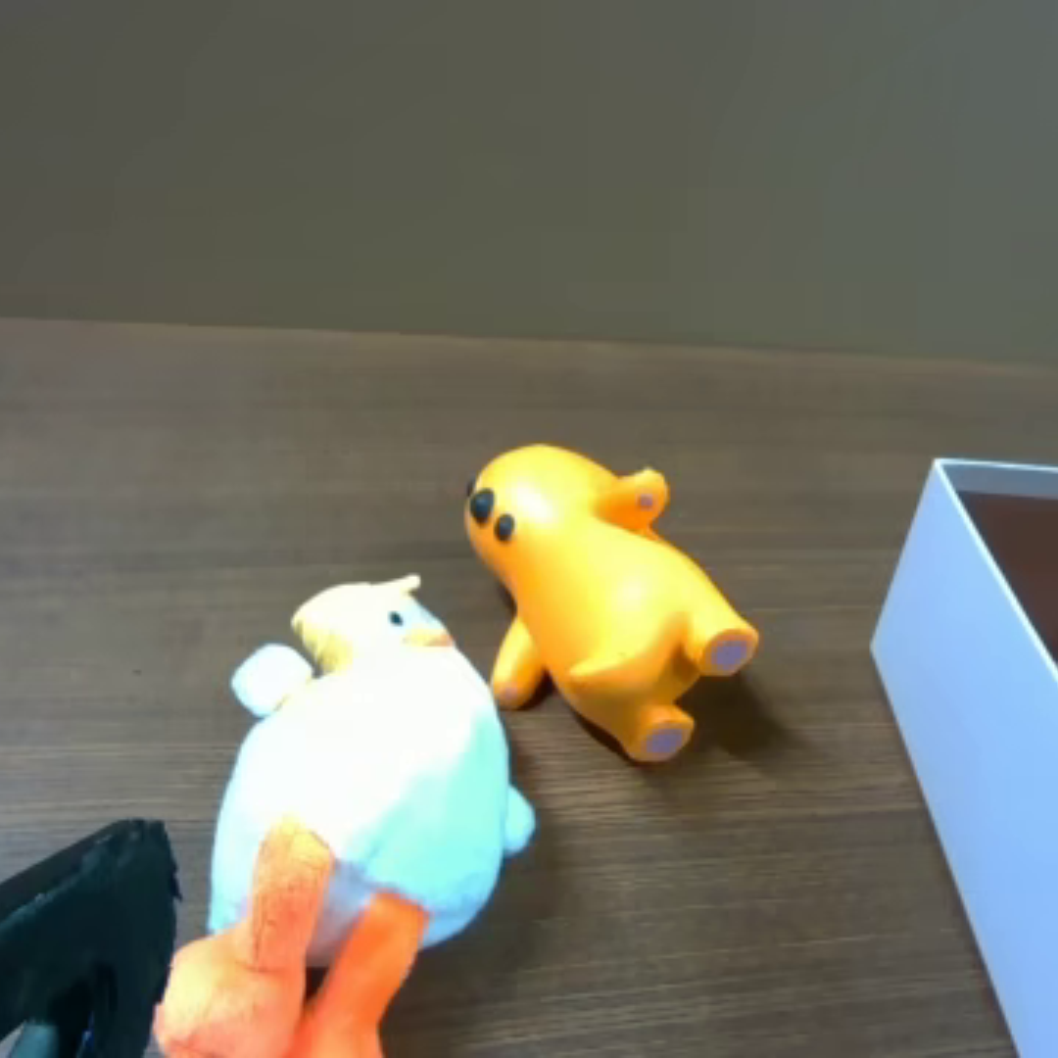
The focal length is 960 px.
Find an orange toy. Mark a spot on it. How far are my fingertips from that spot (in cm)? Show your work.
Where the fingertips would meet: at (627, 869), depth ≈ 9.5 cm
Orange toy: at (624, 627), depth ≈ 30.6 cm
Ahead = object depth - fingertip depth = 30.6 - 9.5 = 21.1 cm
Right of the fingertips ≈ -0.3 cm
Down from the fingertips ≈ -0.3 cm
Distance = √(ahead² + right² + down²) = √(21.1² + (-0.3)² + (-0.3)²) = 21.1 cm
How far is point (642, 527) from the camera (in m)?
0.356
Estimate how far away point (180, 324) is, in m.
0.574
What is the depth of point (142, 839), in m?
0.090
